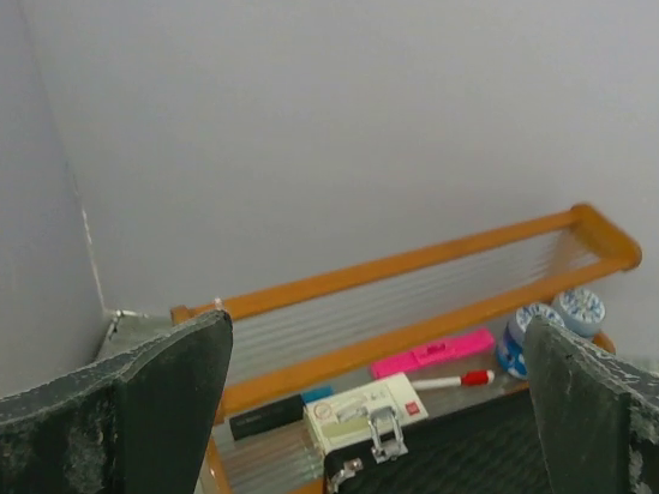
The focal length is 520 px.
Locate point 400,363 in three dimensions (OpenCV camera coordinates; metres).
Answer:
(0.081, 0.132, 0.578)

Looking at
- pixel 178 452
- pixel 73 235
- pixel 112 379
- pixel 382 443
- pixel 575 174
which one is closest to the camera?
pixel 112 379

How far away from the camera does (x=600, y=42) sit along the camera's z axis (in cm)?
51.9

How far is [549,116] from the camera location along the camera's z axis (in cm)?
57.5

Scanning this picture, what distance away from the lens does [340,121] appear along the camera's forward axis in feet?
1.975

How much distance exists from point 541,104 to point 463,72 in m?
0.100

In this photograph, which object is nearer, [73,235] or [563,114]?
[563,114]

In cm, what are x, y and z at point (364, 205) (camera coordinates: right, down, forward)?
(4.7, -5.3, 67.4)

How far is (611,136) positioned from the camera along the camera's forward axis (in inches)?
22.91

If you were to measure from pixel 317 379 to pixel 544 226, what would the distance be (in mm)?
345

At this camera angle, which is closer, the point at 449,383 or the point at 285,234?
the point at 449,383

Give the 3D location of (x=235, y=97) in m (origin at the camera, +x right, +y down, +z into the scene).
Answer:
(-0.101, -0.166, 0.596)

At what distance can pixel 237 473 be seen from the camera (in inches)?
19.61

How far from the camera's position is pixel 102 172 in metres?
0.674

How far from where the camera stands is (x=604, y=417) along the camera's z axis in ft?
0.275

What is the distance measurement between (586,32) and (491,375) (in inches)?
15.28

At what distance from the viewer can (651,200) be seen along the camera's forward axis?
63.2 cm

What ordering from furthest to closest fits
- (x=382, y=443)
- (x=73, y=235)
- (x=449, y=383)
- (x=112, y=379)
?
(x=73, y=235) → (x=449, y=383) → (x=382, y=443) → (x=112, y=379)

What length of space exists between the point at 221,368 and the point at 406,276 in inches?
15.90

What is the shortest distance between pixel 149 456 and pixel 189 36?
20.98 inches

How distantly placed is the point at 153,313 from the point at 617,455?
824 mm

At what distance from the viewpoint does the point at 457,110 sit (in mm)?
582
